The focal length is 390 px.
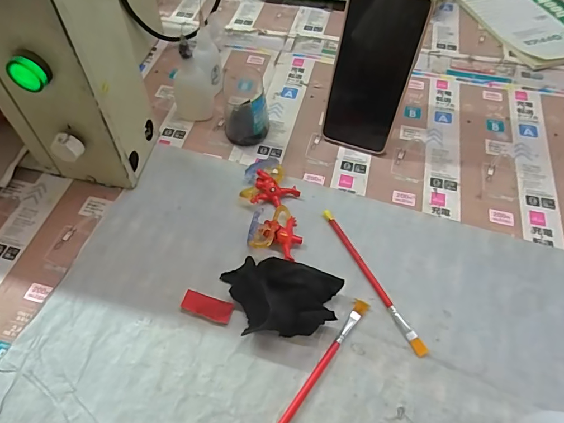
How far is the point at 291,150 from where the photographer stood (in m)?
0.45

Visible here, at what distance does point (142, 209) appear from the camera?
39.8 cm

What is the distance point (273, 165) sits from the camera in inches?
16.18

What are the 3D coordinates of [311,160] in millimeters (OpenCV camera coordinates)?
(33, -58, 445)

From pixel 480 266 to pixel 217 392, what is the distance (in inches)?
10.19

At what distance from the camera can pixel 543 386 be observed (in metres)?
0.31

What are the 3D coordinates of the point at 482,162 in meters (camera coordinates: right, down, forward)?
(0.221, -0.054, 0.444)

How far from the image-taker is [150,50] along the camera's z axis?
1.810 ft

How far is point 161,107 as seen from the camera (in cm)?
49.0

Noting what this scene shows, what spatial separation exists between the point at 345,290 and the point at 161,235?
0.18m

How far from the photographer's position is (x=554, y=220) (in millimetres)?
402

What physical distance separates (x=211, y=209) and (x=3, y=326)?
0.21 metres

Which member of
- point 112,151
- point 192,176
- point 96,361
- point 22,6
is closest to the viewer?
point 22,6

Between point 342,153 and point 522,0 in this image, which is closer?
point 342,153

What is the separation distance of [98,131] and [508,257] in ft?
1.29

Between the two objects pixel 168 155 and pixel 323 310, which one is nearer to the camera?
pixel 323 310

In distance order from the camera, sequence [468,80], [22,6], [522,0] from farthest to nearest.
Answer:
1. [522,0]
2. [468,80]
3. [22,6]

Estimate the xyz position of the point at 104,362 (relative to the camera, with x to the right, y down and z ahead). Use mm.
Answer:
(-144, 122, 313)

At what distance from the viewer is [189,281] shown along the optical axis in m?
0.36

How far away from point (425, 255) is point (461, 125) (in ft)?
0.64

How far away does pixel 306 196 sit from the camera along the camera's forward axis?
1.352 feet

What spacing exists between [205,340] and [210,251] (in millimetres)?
87

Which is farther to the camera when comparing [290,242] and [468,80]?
[468,80]
